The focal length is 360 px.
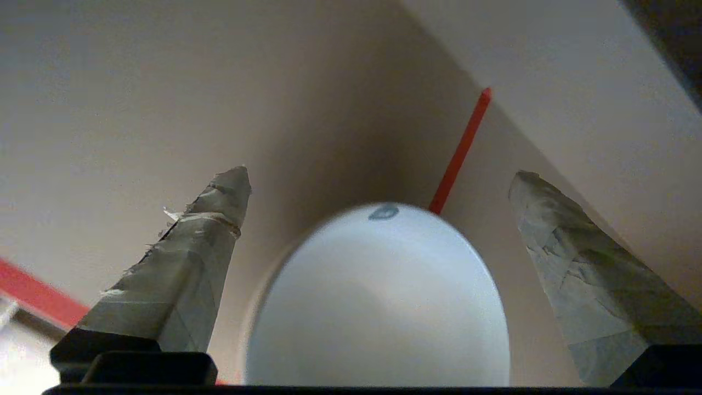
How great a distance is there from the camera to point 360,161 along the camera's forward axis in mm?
215

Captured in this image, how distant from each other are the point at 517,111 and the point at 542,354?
0.19 meters

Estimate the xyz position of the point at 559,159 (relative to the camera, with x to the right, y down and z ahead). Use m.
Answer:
(0.188, -0.037, 0.317)

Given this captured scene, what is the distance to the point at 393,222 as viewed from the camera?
0.16m

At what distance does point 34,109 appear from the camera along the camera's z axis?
143 mm

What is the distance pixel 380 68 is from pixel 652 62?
0.616 feet

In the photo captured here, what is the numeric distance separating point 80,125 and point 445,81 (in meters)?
0.23

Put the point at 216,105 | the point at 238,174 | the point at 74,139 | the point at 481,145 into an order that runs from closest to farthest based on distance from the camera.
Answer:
the point at 238,174 → the point at 74,139 → the point at 216,105 → the point at 481,145

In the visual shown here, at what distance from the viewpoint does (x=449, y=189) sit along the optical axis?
9.97 inches

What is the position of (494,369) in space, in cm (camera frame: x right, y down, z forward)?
(6.5, 7.6, 15.8)

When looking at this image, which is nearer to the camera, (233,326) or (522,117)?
(233,326)

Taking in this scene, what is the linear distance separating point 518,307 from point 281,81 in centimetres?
23.1

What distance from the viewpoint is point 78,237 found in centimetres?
14.3

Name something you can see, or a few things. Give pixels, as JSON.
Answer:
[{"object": "bowl", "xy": [378, 301]}]

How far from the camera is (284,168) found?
190 mm

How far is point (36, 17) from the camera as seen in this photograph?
0.488ft

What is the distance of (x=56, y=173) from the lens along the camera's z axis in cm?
14.3

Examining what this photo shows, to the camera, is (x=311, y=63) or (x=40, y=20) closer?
(x=40, y=20)
